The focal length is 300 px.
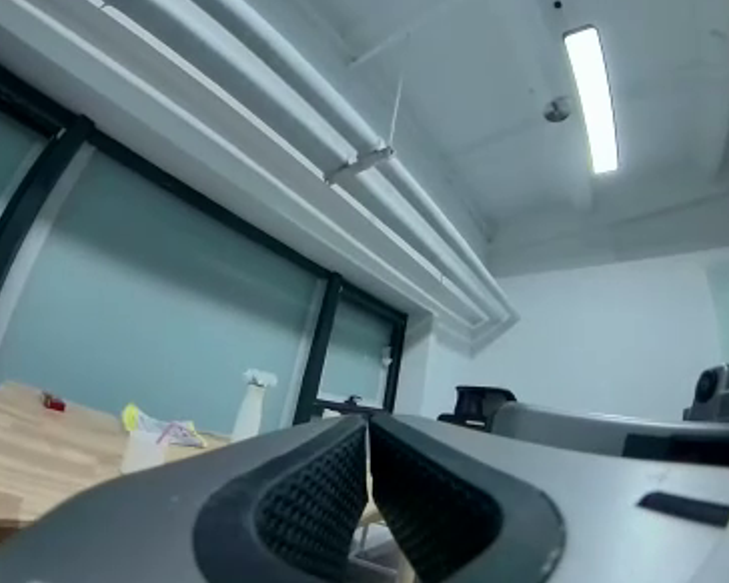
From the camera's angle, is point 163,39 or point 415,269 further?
point 415,269

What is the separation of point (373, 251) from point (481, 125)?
1543 millimetres

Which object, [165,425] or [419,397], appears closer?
[165,425]

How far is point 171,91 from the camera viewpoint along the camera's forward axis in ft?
3.195

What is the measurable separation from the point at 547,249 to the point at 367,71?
262.5cm

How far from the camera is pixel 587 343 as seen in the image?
2.484m

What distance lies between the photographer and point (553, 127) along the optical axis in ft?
7.019

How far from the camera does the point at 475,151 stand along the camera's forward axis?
2.567 metres

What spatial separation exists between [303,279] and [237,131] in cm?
99.8

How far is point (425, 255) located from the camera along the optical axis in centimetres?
199.5

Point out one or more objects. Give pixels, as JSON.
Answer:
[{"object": "straw", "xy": [169, 431]}]

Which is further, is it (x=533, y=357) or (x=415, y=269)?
(x=533, y=357)

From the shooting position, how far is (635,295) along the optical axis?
2.327 metres

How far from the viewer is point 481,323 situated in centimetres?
323.5

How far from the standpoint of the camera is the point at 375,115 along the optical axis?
6.508 ft

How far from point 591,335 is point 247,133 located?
3.189 metres

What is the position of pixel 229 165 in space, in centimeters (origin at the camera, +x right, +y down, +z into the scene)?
(-61.0, -56.0, 120.9)

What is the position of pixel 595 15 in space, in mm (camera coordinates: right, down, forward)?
(1565, -1777, 1217)
